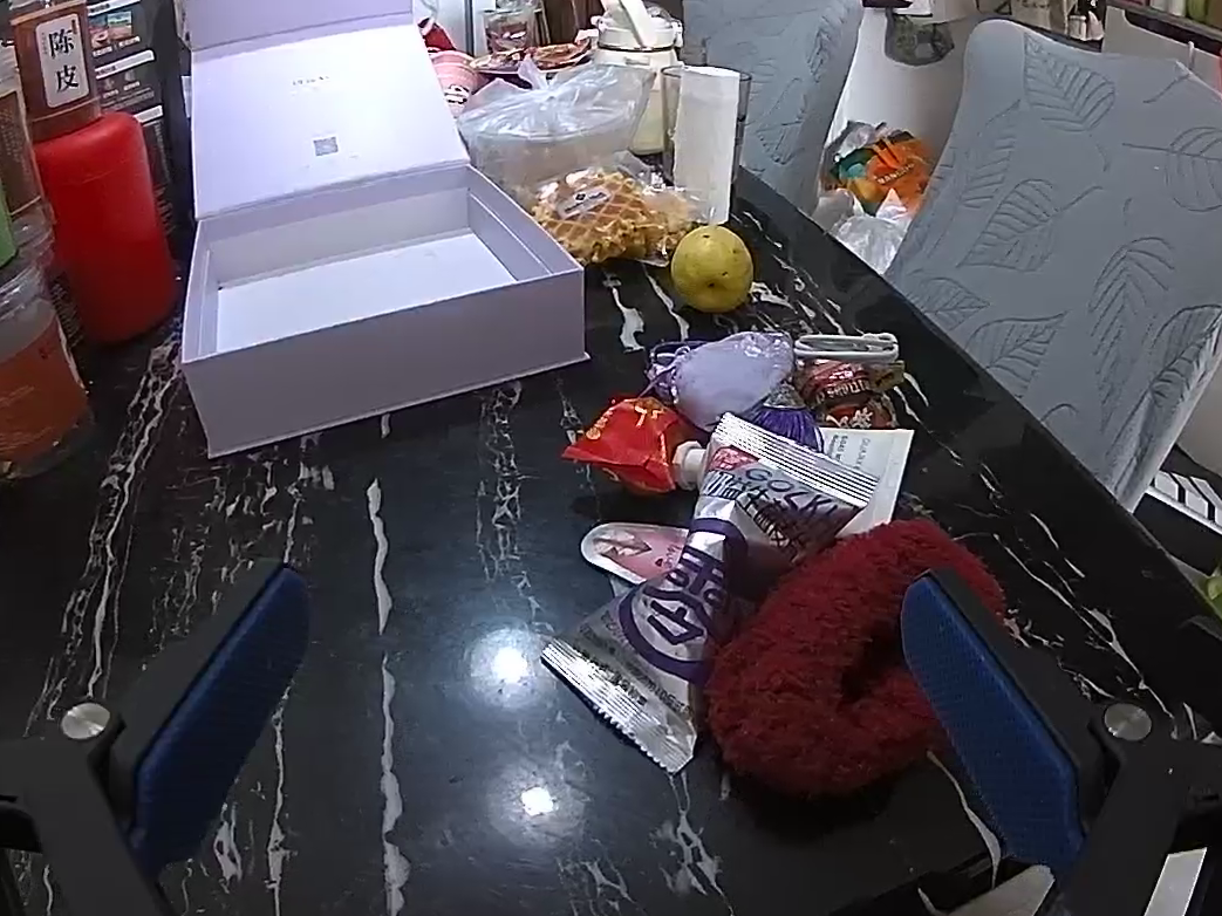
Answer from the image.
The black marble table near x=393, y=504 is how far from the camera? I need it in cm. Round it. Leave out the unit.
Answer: 32
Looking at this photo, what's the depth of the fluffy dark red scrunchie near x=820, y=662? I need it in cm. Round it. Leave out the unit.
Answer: 19
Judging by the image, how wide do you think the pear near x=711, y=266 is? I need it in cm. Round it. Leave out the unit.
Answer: 5
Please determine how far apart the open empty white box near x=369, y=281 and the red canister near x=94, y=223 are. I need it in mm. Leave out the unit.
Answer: 206
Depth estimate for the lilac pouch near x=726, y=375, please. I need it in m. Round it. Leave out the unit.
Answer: 0.33
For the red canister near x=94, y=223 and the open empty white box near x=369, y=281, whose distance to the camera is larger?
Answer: open empty white box
